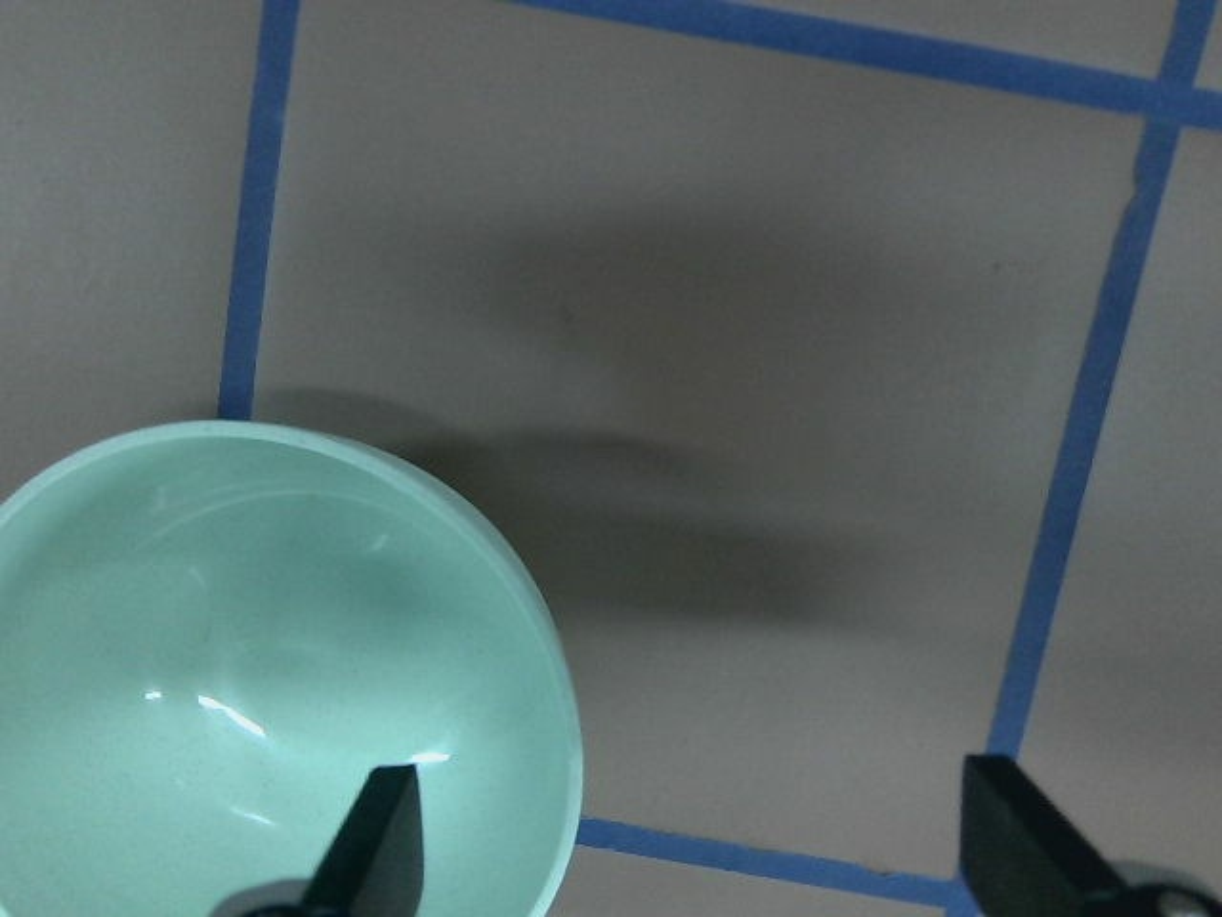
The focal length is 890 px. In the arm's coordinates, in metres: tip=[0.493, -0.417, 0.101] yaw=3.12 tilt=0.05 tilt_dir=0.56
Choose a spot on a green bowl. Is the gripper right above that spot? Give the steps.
Green bowl: pixel (256, 612)
Going straight down, the gripper lands at: (676, 615)
Offset right in the picture ~ -0.118 m
Offset up in the picture ~ 0.005 m
Picture right, in the arm's axes = (cos(yaw), sin(yaw)) = (cos(3.12), sin(3.12)) = (-1.000, 0.022)
Picture up, in the arm's axes = (-sin(yaw), cos(yaw)) = (-0.022, -1.000)
Move = offset right * picture right + offset up * picture up = -0.118 * (-1.000, 0.022) + 0.005 * (-0.022, -1.000) = (0.118, -0.008) m
New position = tip + move = (0.493, -0.417) + (0.118, -0.008) = (0.611, -0.425) m
Length of the move = sqrt(0.118**2 + (-0.008)**2) = 0.118 m
Lined up (within 0.02 m)? 0.118 >= 0.02, so no
